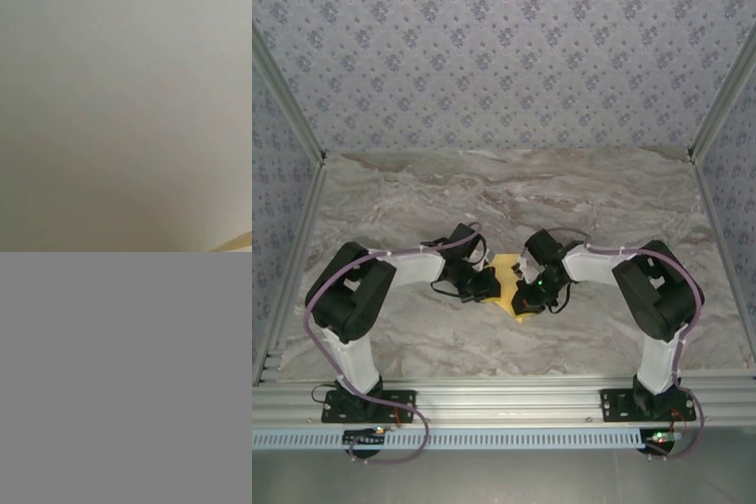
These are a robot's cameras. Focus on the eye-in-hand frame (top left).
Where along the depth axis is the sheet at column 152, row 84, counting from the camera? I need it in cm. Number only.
6.5
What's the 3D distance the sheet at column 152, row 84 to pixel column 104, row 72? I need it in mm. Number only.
7
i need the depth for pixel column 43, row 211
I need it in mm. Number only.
63
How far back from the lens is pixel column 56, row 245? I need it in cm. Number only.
6.5
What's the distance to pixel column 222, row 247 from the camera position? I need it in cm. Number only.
8.2
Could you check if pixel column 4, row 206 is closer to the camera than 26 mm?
no
